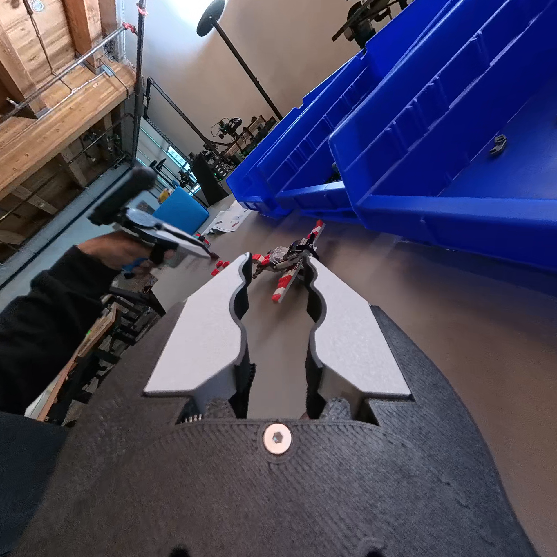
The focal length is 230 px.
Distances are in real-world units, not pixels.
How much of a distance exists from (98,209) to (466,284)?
47.9 cm

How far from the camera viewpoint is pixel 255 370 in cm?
22.7

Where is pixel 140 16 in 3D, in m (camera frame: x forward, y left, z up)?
(3.012, 1.778, 3.378)

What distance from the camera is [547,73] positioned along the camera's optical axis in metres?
0.20

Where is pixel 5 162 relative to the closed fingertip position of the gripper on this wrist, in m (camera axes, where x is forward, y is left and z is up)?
(3.378, 4.125, 1.741)

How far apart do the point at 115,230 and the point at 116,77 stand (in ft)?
18.39

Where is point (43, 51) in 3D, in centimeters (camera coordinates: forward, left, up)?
(329.6, 331.6, 320.6)

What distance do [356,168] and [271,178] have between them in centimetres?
21.1

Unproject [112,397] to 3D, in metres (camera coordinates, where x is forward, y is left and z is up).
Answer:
(0.061, 0.043, -0.031)

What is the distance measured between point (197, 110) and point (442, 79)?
5.11 metres

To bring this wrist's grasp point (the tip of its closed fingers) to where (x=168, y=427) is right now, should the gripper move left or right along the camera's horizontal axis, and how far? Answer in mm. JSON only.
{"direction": "left", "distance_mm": 25}

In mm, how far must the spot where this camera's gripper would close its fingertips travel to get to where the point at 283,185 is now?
261

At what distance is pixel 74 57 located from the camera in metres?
3.80

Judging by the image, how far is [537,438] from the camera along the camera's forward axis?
0.302 feet

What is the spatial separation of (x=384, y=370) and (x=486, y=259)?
0.434ft

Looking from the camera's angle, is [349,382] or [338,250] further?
[338,250]

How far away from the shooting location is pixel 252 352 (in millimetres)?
248

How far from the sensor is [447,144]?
0.629 feet

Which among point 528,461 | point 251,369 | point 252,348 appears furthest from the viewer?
point 252,348

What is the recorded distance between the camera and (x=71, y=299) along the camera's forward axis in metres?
0.37

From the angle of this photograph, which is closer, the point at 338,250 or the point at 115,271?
the point at 338,250

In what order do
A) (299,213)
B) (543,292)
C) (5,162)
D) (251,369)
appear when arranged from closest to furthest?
(543,292) → (251,369) → (299,213) → (5,162)

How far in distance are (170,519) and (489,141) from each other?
0.30 m

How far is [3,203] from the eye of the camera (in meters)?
4.45

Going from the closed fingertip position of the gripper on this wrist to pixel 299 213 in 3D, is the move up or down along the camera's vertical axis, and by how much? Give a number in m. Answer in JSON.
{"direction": "up", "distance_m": 0.096}

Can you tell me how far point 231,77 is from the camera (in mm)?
3227

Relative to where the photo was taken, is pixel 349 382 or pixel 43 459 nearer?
pixel 349 382
